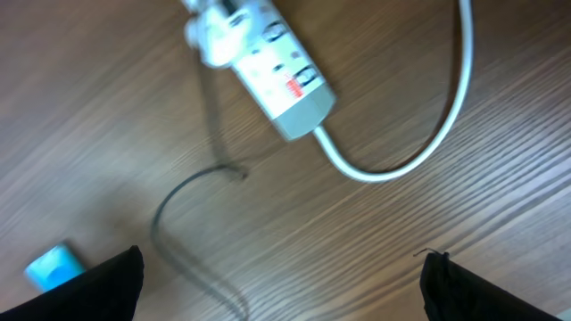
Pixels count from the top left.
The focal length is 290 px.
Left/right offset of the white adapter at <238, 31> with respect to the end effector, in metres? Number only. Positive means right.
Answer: -0.041
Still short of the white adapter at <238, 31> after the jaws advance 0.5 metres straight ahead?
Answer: no
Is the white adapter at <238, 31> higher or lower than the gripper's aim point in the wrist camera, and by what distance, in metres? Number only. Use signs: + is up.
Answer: 0.068
